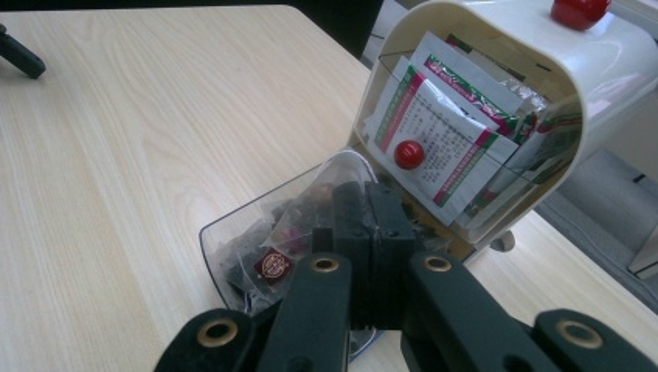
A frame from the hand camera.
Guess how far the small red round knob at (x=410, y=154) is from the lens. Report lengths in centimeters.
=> approx. 19.2 centimeters
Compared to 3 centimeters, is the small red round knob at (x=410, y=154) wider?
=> nope
